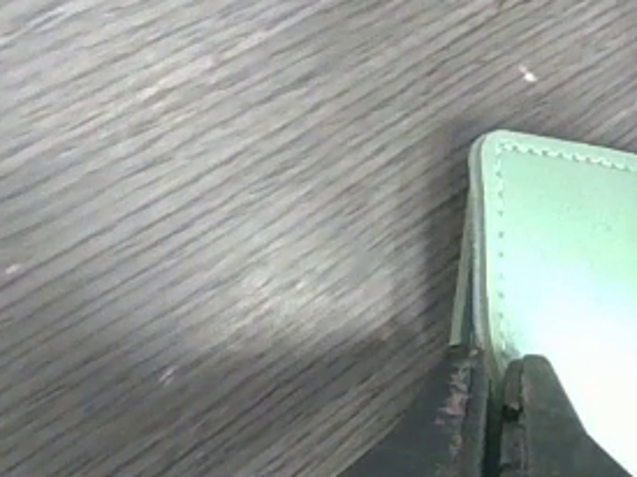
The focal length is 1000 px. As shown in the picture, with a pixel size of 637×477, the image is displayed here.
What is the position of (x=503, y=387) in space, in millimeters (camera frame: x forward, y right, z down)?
(136, 26, 21)

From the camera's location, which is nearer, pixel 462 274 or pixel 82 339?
pixel 82 339

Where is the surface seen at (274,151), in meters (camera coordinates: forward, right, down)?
(0.144, -0.005, -0.012)

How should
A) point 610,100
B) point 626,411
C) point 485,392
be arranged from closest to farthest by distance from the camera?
1. point 485,392
2. point 626,411
3. point 610,100

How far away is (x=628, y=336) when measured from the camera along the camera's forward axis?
0.15 meters

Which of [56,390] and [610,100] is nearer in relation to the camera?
[56,390]

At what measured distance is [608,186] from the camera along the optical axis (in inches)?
6.30

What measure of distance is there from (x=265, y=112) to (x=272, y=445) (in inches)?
1.83

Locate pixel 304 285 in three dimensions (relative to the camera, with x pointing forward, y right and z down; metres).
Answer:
(0.146, -0.001, 0.007)

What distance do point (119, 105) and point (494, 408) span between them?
62mm

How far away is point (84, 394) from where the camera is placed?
0.13 metres

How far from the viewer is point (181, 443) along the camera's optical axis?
0.448 ft

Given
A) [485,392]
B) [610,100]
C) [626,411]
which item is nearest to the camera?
[485,392]

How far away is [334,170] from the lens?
148 millimetres

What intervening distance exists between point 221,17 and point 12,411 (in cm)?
5.7

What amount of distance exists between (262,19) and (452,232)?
44mm

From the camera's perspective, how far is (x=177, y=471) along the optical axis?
5.37 inches

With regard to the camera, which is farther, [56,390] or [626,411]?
[626,411]

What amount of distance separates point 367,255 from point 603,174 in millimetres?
43

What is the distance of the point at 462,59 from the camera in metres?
0.16

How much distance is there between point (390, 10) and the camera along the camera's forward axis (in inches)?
6.02

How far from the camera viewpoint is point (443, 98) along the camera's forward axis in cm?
15.8

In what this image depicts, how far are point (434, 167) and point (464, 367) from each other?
0.04m
